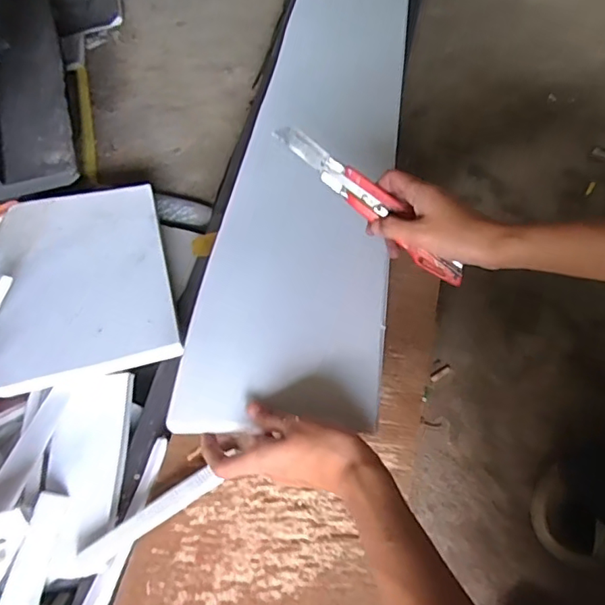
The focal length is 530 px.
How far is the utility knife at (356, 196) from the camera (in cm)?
45.4
